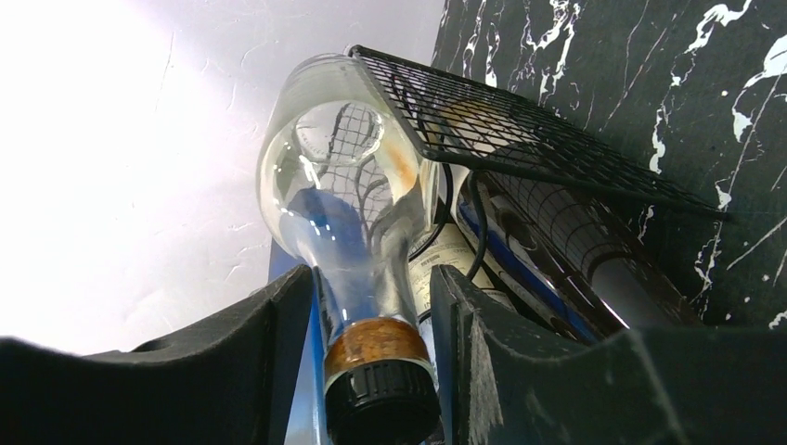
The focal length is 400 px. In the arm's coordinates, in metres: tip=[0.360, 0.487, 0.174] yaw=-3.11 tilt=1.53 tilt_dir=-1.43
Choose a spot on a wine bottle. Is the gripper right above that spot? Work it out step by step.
Wine bottle: pixel (343, 213)
Spot straight below the gripper: (569, 304)
Offset right in the picture: about 0.007 m (measured in the arm's xy plane; from this camera angle, the point appears left of the landing spot)
Offset up in the picture: about 0.019 m
Picture right, in the arm's axes = (cos(yaw), sin(yaw)) = (cos(-3.11), sin(-3.11)) = (-1.000, -0.032)
Picture up, in the arm's axes = (-sin(yaw), cos(yaw)) = (0.032, -1.000)
Move = offset right * picture right + offset up * picture up = 0.007 * (-1.000, -0.032) + 0.019 * (0.032, -1.000) = (-0.006, -0.019) m
New position = tip + move = (0.360, 0.487) + (-0.006, -0.019) = (0.354, 0.468) m
Length of the move = sqrt((-0.006)^2 + (-0.019)^2) = 0.01992 m
Lined up (within 0.02 m)? 0.01992 < 0.02, so yes
